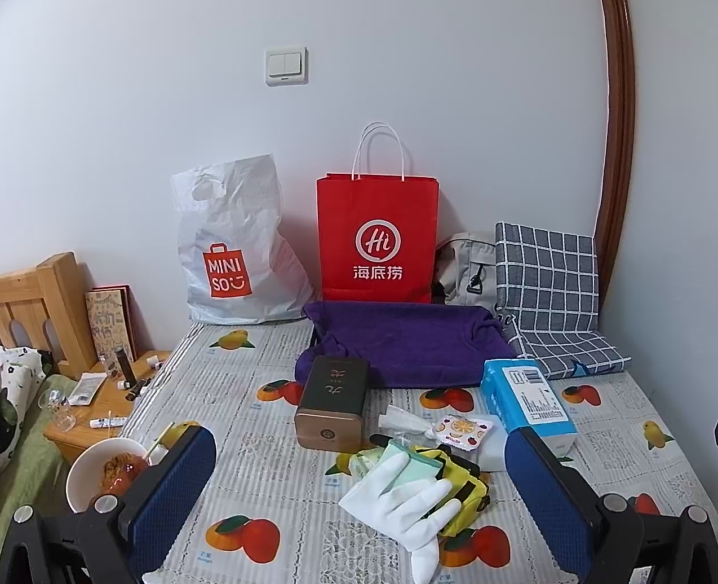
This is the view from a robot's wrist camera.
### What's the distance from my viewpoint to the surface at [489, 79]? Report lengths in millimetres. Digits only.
630

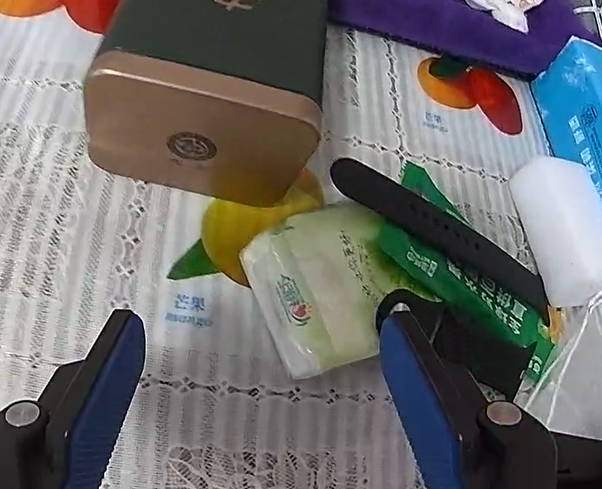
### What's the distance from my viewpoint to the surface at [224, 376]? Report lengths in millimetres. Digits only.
169

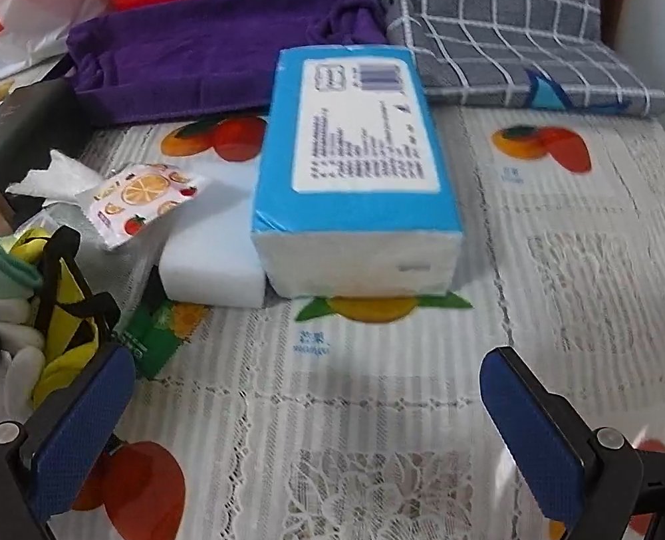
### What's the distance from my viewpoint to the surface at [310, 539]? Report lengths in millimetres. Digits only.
144

